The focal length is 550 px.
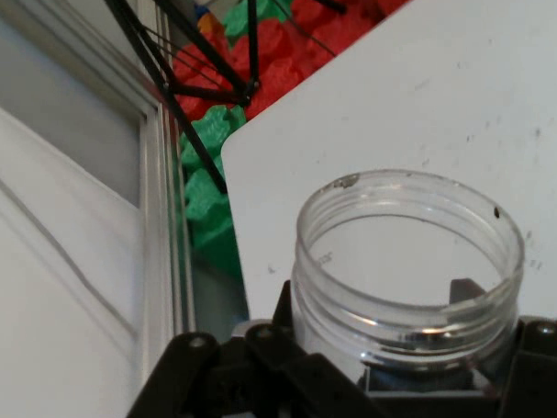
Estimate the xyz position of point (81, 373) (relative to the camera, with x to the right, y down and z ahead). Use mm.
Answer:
(-237, 198, 671)

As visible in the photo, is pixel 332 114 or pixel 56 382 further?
pixel 332 114

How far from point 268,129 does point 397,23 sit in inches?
9.12

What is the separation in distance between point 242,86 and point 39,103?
333 millimetres

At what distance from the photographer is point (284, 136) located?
78.7 centimetres

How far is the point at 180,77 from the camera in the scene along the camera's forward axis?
1.208 m

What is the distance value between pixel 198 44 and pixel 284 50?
0.198m

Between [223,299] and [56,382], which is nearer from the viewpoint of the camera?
[56,382]

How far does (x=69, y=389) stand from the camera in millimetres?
642

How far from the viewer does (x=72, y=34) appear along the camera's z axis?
1004 mm

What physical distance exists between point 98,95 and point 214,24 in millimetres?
608

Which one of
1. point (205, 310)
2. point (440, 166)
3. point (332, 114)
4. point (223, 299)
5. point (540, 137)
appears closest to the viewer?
point (540, 137)

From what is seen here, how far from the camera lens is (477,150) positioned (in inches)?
22.77

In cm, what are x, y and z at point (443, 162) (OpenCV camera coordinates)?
(17.6, -5.0, 59.5)

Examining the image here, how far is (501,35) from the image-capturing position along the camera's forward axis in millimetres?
645

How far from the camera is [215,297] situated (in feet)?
3.424

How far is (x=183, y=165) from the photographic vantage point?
3.363ft

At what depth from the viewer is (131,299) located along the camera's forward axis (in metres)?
0.823

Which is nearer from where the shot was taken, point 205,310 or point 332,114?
point 332,114

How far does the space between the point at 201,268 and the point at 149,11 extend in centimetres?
80.5

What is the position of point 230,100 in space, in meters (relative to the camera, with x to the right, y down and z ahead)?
(-0.083, -0.189, 0.966)

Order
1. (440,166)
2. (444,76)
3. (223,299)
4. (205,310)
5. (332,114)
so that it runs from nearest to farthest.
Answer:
(440,166) → (444,76) → (332,114) → (205,310) → (223,299)

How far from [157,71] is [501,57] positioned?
0.460 m
